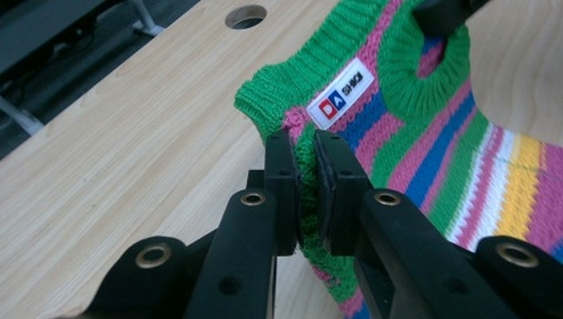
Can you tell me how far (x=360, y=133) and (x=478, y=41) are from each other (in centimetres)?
19.5

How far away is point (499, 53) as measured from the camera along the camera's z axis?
0.241 m

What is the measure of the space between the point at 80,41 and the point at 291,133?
1962mm

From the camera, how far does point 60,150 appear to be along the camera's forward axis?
0.262 meters

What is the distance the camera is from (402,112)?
161 mm

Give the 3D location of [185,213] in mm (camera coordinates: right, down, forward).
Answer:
(-69, 38, 207)

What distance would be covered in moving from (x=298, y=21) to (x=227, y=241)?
0.997 ft

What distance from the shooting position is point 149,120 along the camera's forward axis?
0.266 metres

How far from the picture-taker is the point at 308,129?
11.4 centimetres

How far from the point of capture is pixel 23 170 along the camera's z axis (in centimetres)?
25.7

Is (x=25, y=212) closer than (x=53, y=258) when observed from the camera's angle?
No

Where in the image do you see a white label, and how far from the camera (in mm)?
(341,93), 132 mm

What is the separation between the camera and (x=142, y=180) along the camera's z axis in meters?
0.230

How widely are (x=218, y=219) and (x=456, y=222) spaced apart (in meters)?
0.149

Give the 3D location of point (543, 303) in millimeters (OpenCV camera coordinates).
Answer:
(44, 24, 48)

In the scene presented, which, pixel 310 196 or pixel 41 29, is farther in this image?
pixel 41 29

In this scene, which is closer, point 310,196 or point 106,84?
point 310,196

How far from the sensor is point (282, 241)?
85 mm
